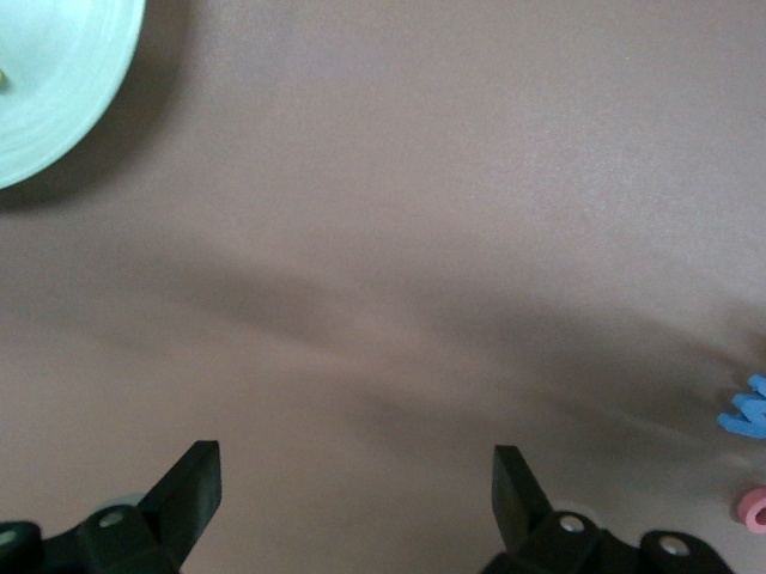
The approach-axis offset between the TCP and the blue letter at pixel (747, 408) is eleven centimetres.
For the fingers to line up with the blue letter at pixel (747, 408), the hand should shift twenty-three centimetres to the right.
